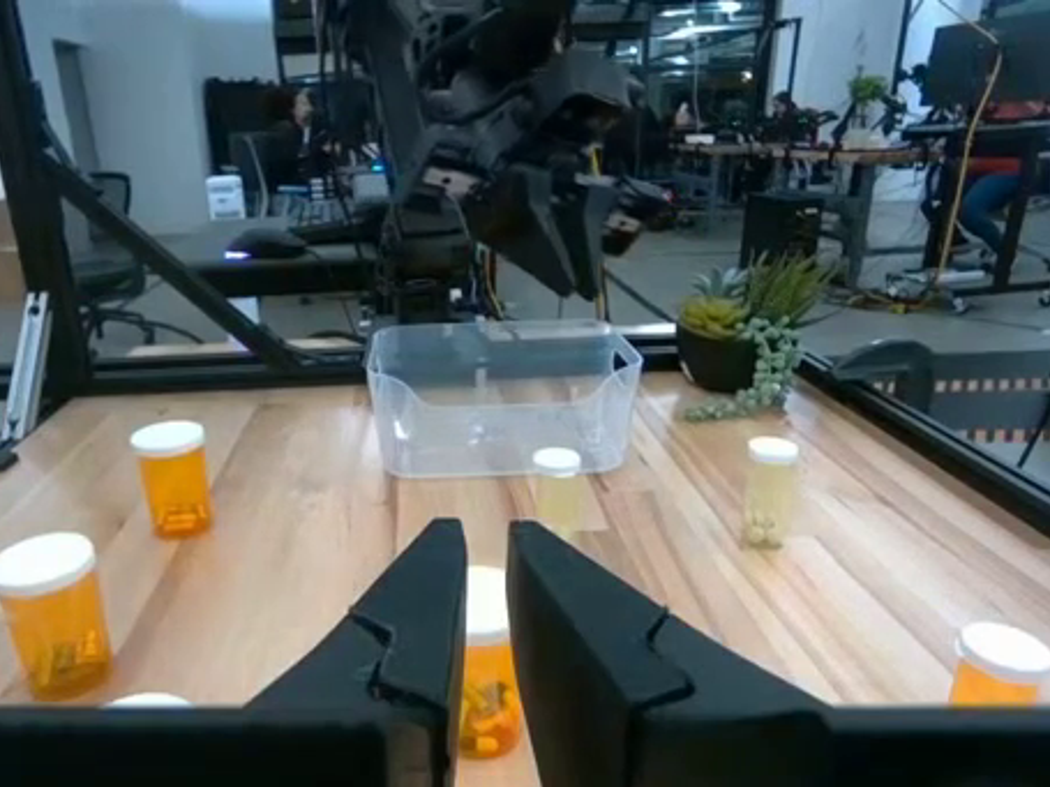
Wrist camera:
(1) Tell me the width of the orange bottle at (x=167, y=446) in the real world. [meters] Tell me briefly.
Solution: The orange bottle at (x=167, y=446) has a width of 0.038 m.
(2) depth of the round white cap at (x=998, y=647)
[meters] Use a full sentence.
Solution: The depth of the round white cap at (x=998, y=647) is 0.262 m.
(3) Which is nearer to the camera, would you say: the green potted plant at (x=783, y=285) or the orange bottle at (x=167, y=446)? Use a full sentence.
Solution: Between the orange bottle at (x=167, y=446) and the green potted plant at (x=783, y=285), the nearer to the camera turns out to be the orange bottle.
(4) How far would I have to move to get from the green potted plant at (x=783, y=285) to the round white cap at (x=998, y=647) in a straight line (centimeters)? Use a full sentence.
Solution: A string stretched from the green potted plant at (x=783, y=285) to the round white cap at (x=998, y=647) would measure 45.2 cm.
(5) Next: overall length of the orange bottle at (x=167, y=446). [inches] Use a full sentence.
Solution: Physically, the orange bottle at (x=167, y=446) is about 2.9 in in length.
